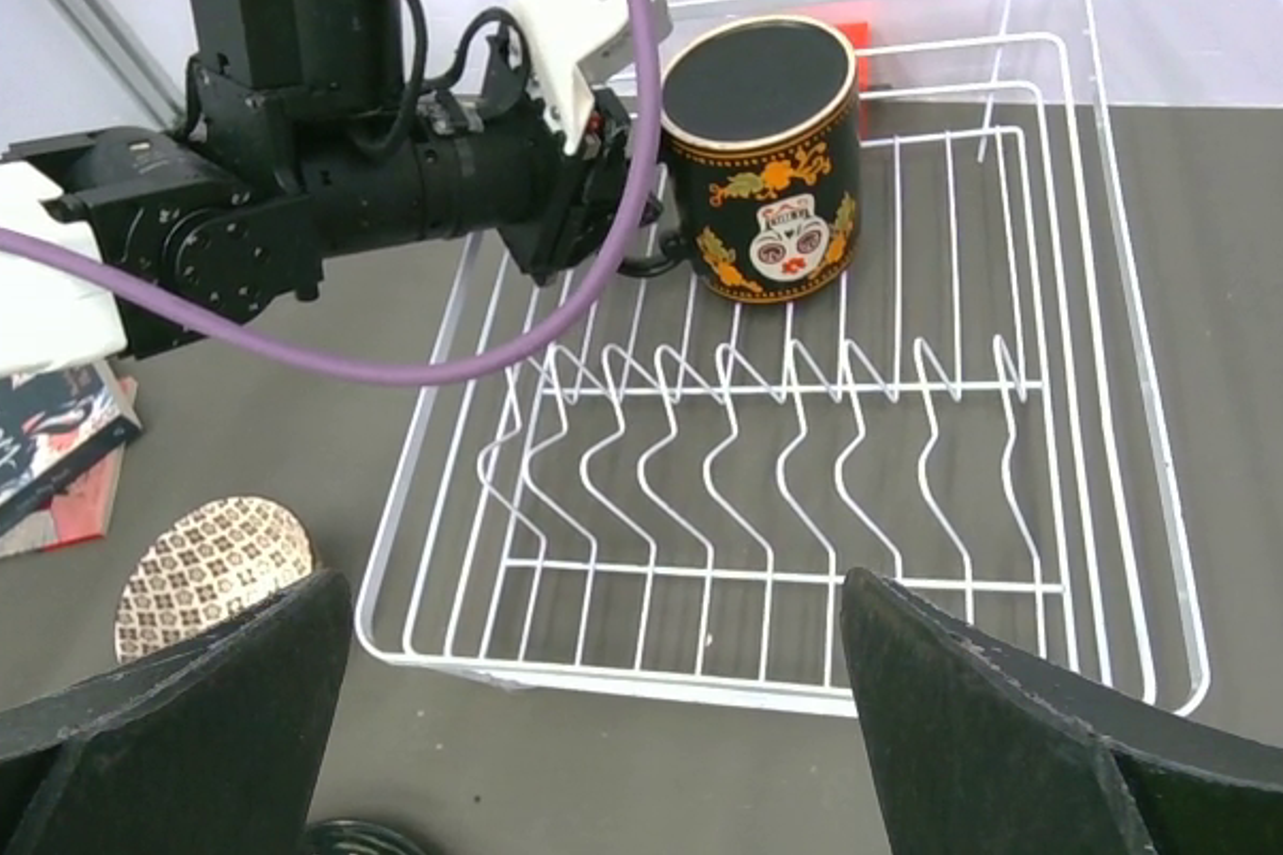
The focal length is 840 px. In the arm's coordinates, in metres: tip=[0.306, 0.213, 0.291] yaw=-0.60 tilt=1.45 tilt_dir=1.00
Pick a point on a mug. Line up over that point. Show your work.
Mug: pixel (759, 94)
Where the gripper would land: (746, 840)
Gap right in the picture ≈ 0.050 m
Gap up in the picture ≈ 0.315 m
Picture right, in the arm's axes = (cos(yaw), sin(yaw)) = (cos(-0.60), sin(-0.60)) = (0.825, -0.565)
Picture up, in the arm's axes = (-sin(yaw), cos(yaw)) = (0.565, 0.825)
Move = gap right × picture right + gap up × picture up = 0.050 × (0.825, -0.565) + 0.315 × (0.565, 0.825) = (0.219, 0.232) m
New position = tip + move = (0.306, 0.213) + (0.219, 0.232) = (0.525, 0.445) m
Distance to move = √(0.219² + 0.232²) = 0.319 m
Lined up before the move (within 0.02 m)? 0.319 ≥ 0.02, so no
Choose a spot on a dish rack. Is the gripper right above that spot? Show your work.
Dish rack: pixel (638, 510)
Where the gripper would land: (746, 840)
Gap right in the picture ≈ -0.044 m
Gap up in the picture ≈ 0.170 m
Picture right, in the arm's axes = (cos(yaw), sin(yaw)) = (cos(-0.60), sin(-0.60)) = (0.825, -0.565)
Picture up, in the arm's axes = (-sin(yaw), cos(yaw)) = (0.565, 0.825)
Move = gap right × picture right + gap up × picture up = -0.044 × (0.825, -0.565) + 0.170 × (0.565, 0.825) = (0.060, 0.165) m
New position = tip + move = (0.306, 0.213) + (0.060, 0.165) = (0.366, 0.378) m
Distance to move = √(0.060² + 0.165²) = 0.176 m
Lined up (within 0.02 m)? 0.176 ≥ 0.02, so no
